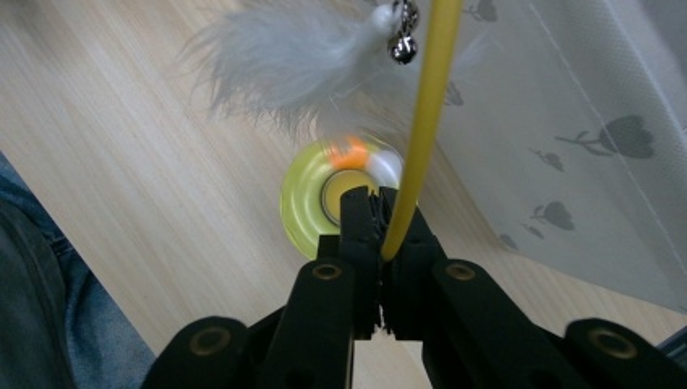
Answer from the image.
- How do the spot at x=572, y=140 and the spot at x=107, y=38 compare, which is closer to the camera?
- the spot at x=572, y=140
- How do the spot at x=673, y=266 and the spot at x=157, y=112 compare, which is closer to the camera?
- the spot at x=673, y=266
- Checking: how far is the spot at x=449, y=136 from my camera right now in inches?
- 11.1 in
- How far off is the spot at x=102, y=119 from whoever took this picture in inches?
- 11.8 in
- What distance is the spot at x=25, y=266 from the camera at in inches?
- 12.0 in
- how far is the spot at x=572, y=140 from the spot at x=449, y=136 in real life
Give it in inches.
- 4.9 in
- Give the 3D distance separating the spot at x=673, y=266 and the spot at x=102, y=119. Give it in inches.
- 15.4 in
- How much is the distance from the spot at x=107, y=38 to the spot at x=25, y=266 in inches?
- 8.3 in
